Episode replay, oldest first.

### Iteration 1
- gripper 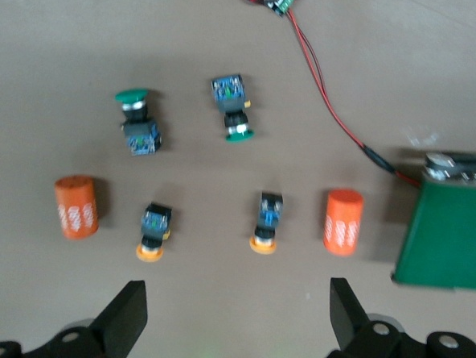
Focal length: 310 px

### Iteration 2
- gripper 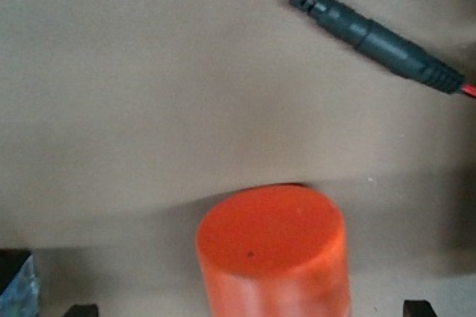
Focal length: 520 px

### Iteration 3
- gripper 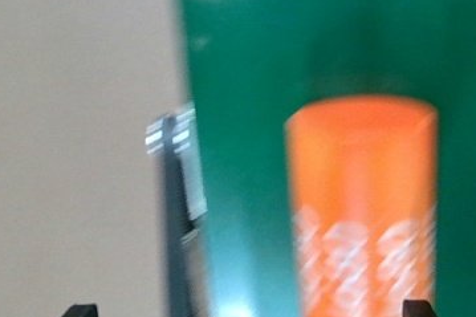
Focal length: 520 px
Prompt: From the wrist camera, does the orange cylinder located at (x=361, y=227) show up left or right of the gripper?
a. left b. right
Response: b

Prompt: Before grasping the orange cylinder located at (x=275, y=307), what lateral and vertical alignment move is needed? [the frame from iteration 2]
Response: Right: 7 mm, up: 11 mm.

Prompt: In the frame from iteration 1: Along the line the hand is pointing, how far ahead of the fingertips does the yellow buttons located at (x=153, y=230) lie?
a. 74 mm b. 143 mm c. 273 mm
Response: c

